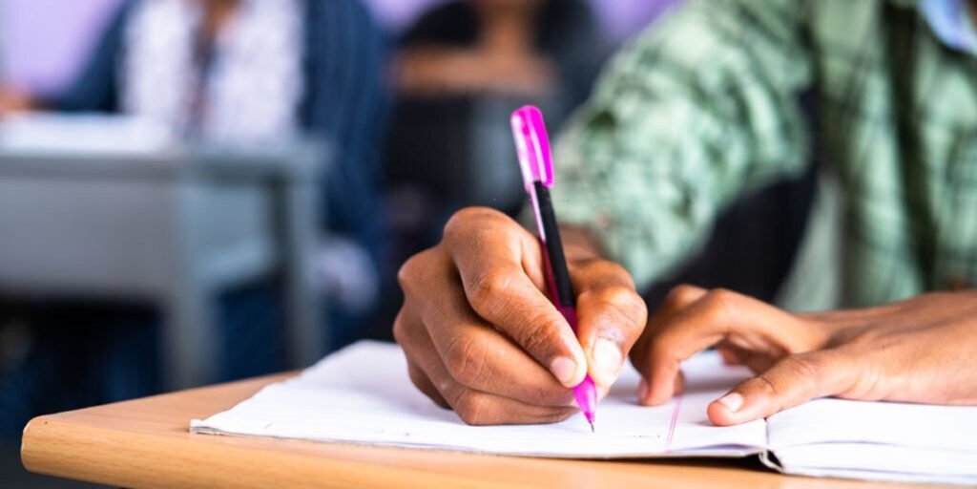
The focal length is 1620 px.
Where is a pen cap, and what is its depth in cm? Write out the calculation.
Position in the image: (532, 147)
Endpoints: (525, 107), (543, 185)
Apparent span = √((543 − 525)² + (185 − 107)²) = 80 px
Actual span ≈ 3.2 cm
Distance from the camera = focal length × actual span / apparent span = 1620 × 3.2 / 80 = 64.8 cm
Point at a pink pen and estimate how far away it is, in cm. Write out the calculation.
Position in the image: (550, 229)
Endpoints: (523, 109), (593, 429)
Apparent span = √((593 − 523)² + (429 − 109)²) = 328 px
Actual span ≈ 13.2 cm
Distance from the camera = focal length × actual span / apparent span = 1620 × 13.2 / 328 = 65.2 cm
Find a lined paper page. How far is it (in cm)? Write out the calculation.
Position in the image: (413, 420)
Endpoints: (195, 420), (765, 429)
Apparent span = √((765 − 195)² + (429 − 420)²) = 570 px
Actual span ≈ 22.6 cm
Distance from the camera = focal length × actual span / apparent span = 1620 × 22.6 / 570 = 64.2 cm
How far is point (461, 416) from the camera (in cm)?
64.0
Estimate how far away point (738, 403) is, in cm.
61.4
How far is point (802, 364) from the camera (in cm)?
63.5
